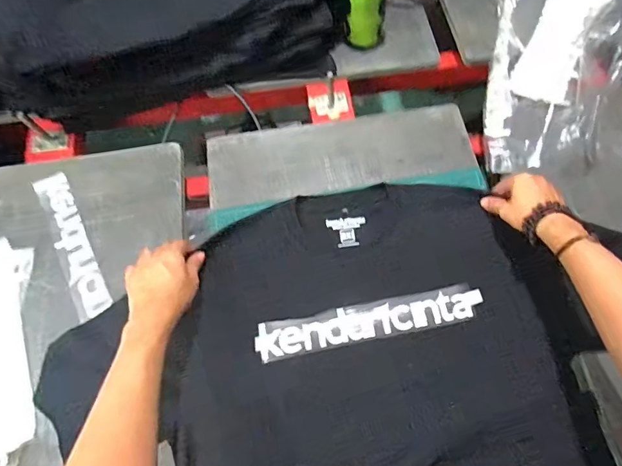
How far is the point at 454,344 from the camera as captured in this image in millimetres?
641

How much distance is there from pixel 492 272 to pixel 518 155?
215mm

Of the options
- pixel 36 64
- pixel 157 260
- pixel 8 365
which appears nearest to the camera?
pixel 157 260

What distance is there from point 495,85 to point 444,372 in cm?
50.3

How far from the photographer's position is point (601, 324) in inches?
18.22

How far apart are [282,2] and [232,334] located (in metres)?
0.542

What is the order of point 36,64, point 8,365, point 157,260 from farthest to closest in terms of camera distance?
point 36,64, point 8,365, point 157,260

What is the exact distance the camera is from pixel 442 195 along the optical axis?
70.8 centimetres

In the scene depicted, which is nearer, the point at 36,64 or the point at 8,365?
the point at 8,365

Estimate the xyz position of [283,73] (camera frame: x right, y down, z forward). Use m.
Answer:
(-0.051, -0.307, 0.839)

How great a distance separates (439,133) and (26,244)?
68.6 centimetres

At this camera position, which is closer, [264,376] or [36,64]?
[264,376]

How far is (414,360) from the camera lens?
0.636 metres

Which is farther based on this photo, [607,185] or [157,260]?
[607,185]

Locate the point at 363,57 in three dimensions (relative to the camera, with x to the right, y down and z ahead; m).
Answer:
(0.106, -0.353, 0.865)

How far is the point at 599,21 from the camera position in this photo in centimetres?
79.1

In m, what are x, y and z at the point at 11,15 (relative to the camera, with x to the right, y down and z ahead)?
(-0.482, -0.356, 0.748)

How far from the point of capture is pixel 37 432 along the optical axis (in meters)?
0.649

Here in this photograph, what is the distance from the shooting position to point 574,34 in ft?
2.665

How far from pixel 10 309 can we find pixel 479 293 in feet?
2.225

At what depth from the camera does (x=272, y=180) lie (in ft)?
2.430

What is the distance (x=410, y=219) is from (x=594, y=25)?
0.559m

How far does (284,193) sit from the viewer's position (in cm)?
73.5
